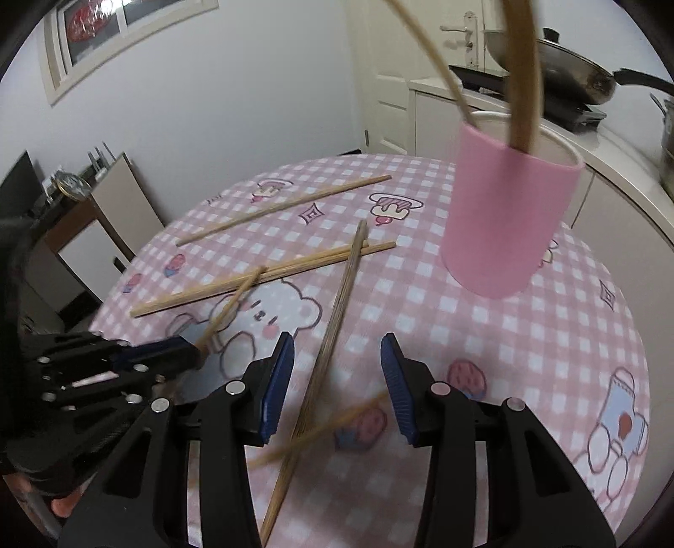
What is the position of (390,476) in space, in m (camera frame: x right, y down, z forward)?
(0.028, 0.105, 0.104)

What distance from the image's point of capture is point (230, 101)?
42.75 inches

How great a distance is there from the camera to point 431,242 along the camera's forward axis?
0.205 m

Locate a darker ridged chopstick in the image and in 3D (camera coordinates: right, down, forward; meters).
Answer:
(341, 304), at (0.004, 0.020, 0.176)

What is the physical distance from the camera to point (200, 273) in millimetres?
221

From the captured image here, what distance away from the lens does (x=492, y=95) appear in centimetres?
33.3

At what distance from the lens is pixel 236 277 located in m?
0.205

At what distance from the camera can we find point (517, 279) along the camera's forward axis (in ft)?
0.475

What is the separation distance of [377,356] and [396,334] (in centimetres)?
1.9

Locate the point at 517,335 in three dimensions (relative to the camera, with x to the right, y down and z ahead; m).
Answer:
(0.122, 0.041, 0.141)

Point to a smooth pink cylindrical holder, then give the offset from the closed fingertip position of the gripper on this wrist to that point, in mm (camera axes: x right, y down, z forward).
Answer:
(506,224), offset (91, -64, -11)

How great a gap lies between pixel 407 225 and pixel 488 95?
37.8 centimetres

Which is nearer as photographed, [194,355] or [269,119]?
[194,355]

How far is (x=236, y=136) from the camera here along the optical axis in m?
1.241

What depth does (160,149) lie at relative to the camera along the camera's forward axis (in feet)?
3.469

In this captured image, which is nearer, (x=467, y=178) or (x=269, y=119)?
(x=467, y=178)

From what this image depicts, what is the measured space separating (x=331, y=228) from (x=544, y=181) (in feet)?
0.585

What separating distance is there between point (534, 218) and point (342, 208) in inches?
7.05

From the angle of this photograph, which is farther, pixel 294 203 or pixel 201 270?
pixel 294 203
